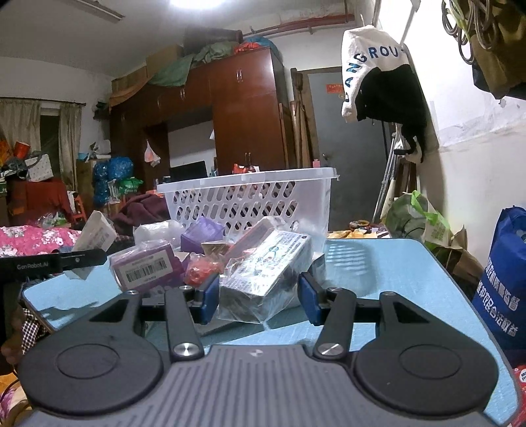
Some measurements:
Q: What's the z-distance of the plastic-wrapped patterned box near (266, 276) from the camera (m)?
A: It's 0.127 metres away.
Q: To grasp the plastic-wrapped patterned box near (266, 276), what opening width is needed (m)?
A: That'd be about 0.036 metres.
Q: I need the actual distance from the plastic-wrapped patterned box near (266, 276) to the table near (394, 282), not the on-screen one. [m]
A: About 0.193 metres.
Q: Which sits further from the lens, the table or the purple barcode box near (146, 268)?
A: The table is farther.
